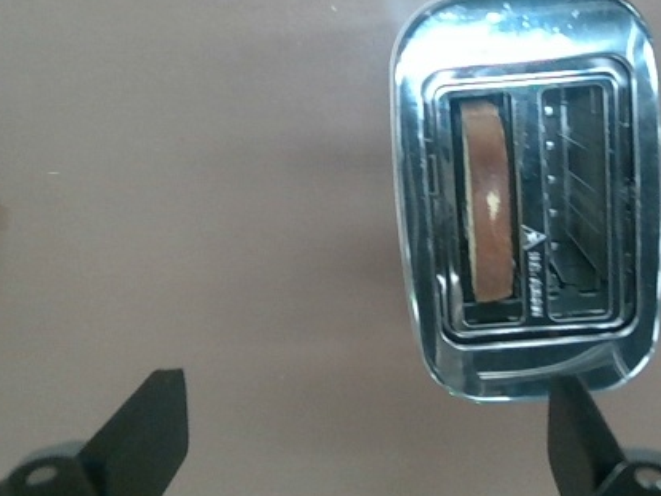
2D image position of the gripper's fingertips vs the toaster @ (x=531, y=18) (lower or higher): lower
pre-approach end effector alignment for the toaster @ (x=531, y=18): right: 0.077 metres, up: 0.119 metres
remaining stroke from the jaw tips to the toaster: 0.194 metres
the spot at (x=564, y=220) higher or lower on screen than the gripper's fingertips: higher
